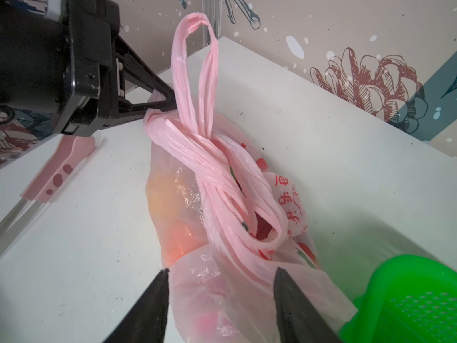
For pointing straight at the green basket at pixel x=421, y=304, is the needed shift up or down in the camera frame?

down

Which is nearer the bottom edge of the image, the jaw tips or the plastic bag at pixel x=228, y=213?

the jaw tips

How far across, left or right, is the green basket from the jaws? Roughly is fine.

right: 24cm

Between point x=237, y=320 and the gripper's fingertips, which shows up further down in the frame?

point x=237, y=320

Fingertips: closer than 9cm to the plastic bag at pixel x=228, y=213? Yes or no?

yes

